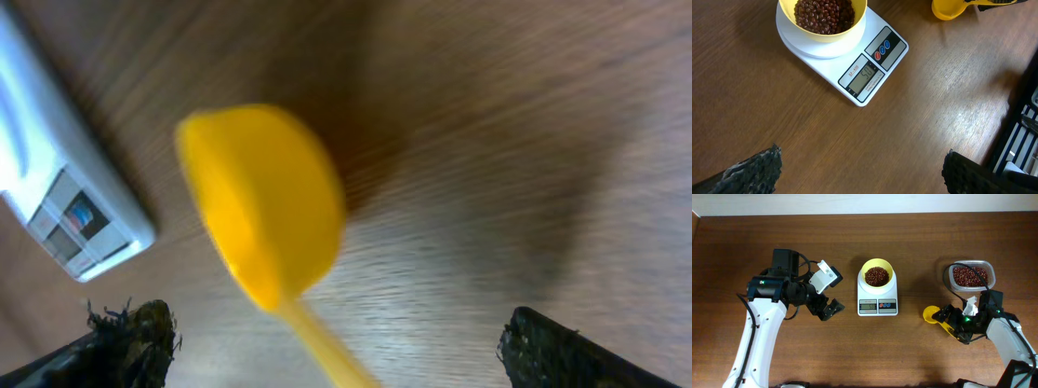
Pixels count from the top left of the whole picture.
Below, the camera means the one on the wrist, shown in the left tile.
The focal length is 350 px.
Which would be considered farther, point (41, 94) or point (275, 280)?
point (41, 94)

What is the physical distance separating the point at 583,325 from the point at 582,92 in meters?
0.07

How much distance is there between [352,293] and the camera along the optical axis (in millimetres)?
147

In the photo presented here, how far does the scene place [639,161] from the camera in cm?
7.9

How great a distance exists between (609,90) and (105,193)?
0.23m

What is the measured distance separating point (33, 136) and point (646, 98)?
0.896 feet

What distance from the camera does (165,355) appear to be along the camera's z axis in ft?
0.30

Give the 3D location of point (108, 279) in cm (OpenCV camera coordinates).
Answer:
(-20.4, 7.5, 30.2)

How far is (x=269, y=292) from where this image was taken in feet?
0.36

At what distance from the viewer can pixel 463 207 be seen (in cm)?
10.6

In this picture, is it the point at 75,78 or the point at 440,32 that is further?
the point at 75,78

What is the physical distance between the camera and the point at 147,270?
24.9 cm

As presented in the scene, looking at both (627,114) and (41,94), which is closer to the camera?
(627,114)

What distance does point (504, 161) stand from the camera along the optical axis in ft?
0.31

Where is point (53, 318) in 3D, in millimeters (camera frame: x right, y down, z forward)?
(-412, 179, 494)

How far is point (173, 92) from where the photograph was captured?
15.5cm

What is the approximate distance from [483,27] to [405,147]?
38 millimetres
